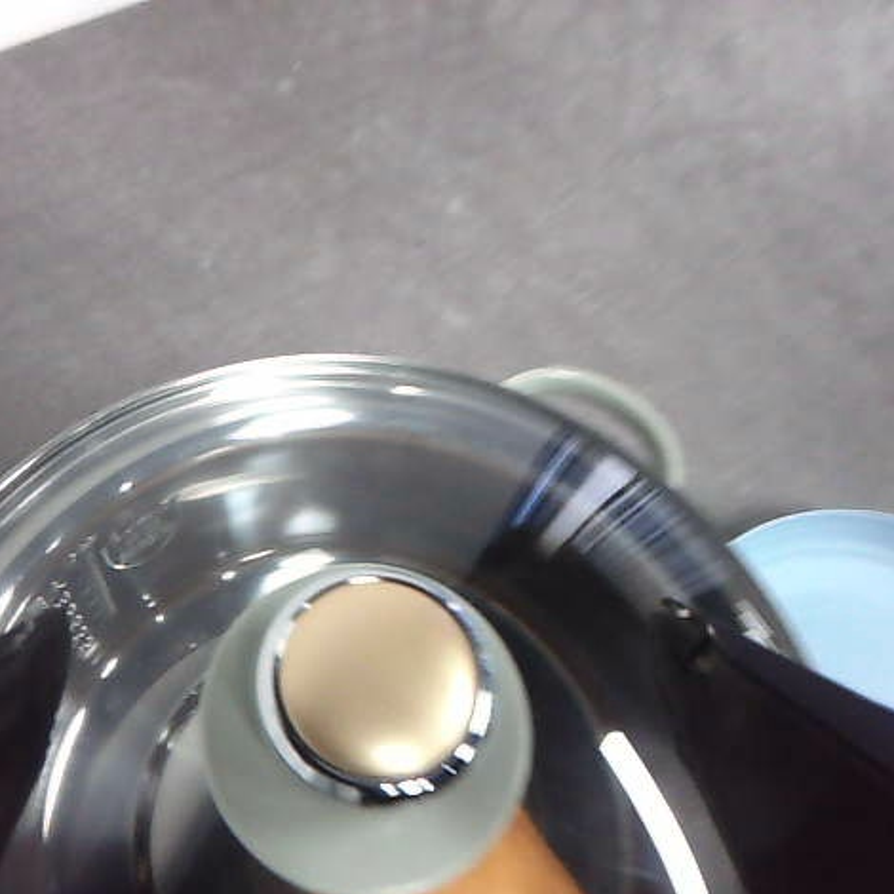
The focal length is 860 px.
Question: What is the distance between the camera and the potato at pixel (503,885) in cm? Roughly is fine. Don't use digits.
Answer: Twenty-four centimetres

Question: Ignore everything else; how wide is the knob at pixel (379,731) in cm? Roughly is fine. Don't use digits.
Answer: Four centimetres

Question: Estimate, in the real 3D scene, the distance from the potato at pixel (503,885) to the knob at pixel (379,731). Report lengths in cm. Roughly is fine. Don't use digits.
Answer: Ten centimetres

